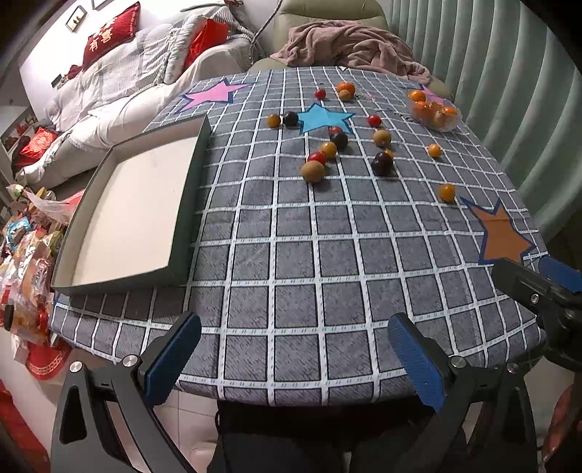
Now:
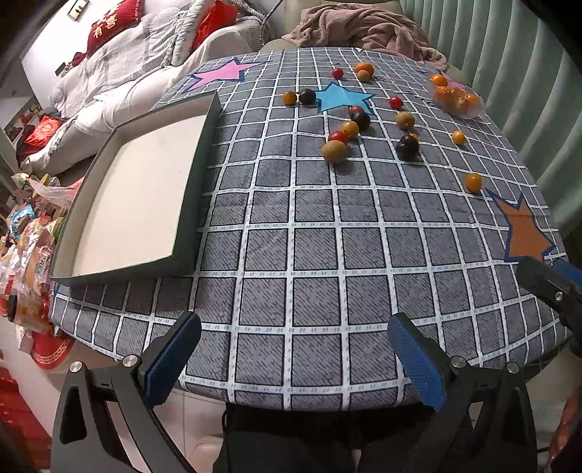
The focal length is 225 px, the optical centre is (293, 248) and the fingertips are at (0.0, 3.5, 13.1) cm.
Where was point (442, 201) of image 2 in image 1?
[415, 211]
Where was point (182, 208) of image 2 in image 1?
[176, 225]
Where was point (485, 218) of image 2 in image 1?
[459, 225]
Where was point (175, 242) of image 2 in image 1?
[171, 254]
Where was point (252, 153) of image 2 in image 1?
[239, 174]
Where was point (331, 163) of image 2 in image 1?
[310, 183]
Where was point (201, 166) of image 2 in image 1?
[193, 186]
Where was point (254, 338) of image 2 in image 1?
[241, 339]
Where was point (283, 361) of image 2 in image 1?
[266, 359]
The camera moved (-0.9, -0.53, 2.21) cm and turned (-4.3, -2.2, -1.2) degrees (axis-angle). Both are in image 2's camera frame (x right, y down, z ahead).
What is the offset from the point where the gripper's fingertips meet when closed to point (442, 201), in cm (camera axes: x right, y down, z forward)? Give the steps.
Same point in image 1: (415, 211)
Lens distortion: too large to triangulate
Depth by eye ≈ 19.3 cm
Right of the camera ≈ 15.5 cm
Down from the camera ≈ -5.0 cm
Offset = (right, down, depth) − fingertips = (15.5, -5.0, 19.3) − (0.0, 3.5, 13.1) = (15.5, -8.5, 6.2) cm
If I closed now, would that point be between the fingertips? no
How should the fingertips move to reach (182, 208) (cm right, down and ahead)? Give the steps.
Same point in image 1: (176, 225)
Lens distortion: too large to triangulate
Depth by eye ≈ 16.4 cm
Right of the camera ≈ -9.0 cm
Down from the camera ≈ -3.3 cm
Offset = (right, down, depth) − fingertips = (-9.0, -3.3, 16.4) − (0.0, 3.5, 13.1) = (-9.0, -6.8, 3.3) cm
If I closed now, would that point be between the fingertips? no
